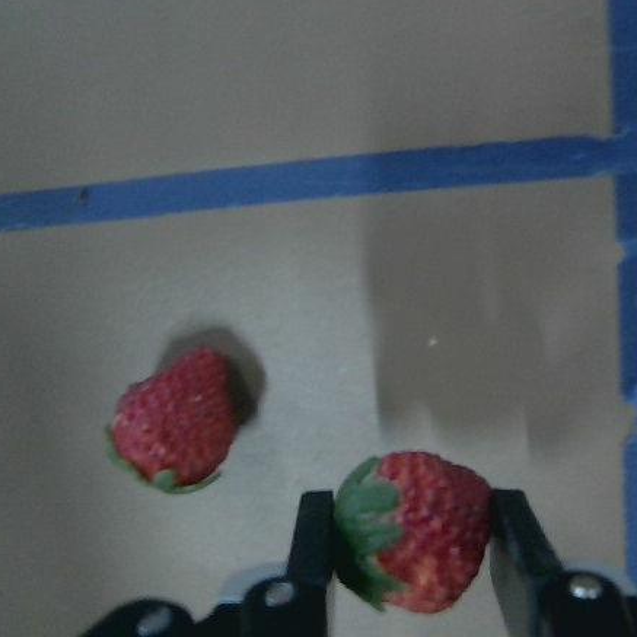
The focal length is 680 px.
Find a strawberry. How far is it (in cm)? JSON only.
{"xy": [411, 513], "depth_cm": 13.1}
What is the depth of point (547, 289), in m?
0.17
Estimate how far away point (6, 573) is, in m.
0.21
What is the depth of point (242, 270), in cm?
17.6
